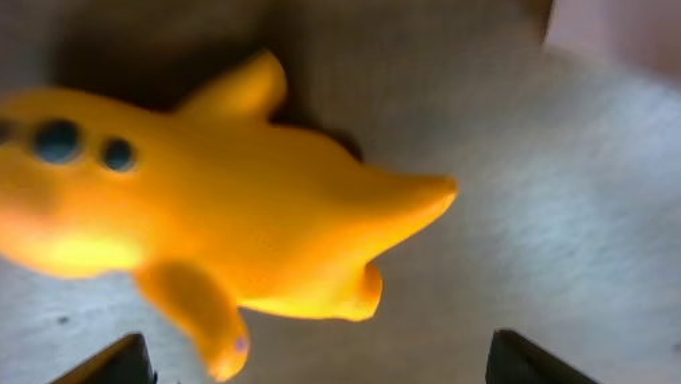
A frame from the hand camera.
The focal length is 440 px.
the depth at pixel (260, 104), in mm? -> 151
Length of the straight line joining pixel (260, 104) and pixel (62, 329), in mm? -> 170
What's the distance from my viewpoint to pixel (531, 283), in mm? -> 227
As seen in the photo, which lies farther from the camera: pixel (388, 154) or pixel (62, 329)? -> pixel (62, 329)
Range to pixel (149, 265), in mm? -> 129
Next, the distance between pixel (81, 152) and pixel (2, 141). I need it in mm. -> 21
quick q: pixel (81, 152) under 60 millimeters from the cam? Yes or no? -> no
